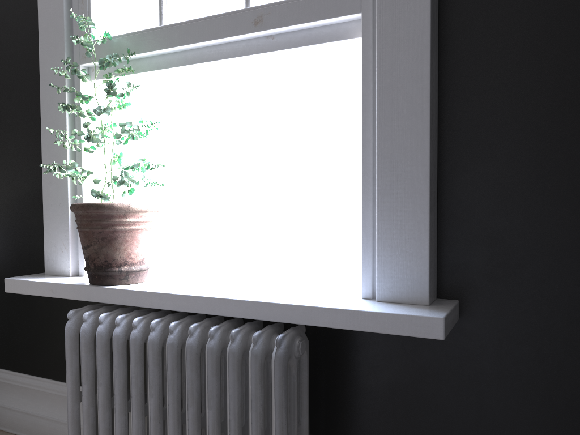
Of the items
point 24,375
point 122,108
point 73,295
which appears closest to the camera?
point 73,295

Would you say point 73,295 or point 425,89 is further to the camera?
point 73,295

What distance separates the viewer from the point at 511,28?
162 cm

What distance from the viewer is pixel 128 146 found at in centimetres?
273

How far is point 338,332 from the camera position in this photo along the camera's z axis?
6.32 ft

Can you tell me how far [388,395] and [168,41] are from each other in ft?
5.45

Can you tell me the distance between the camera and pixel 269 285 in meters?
2.08

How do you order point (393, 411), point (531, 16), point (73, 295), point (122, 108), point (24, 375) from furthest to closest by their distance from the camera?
point (24, 375), point (122, 108), point (73, 295), point (393, 411), point (531, 16)

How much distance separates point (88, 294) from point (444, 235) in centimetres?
145

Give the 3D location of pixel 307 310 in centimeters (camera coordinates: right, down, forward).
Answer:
(6, 27, 165)

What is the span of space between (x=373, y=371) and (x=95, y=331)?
112cm

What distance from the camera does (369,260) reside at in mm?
1747

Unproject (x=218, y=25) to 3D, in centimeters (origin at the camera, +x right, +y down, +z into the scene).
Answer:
(-28, -80, 198)

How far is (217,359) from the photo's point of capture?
1.74 m

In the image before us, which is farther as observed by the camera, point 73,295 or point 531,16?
point 73,295

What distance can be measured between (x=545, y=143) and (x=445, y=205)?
360 mm

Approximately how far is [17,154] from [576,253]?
267 centimetres

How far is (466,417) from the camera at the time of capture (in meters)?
1.73

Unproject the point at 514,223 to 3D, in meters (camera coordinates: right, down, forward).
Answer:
(0.73, -0.01, 1.64)

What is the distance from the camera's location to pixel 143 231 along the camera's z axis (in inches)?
83.1

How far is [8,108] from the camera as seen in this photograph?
2.73 m

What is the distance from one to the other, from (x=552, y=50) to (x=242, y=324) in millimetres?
1405

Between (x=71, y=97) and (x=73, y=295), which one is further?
(x=71, y=97)
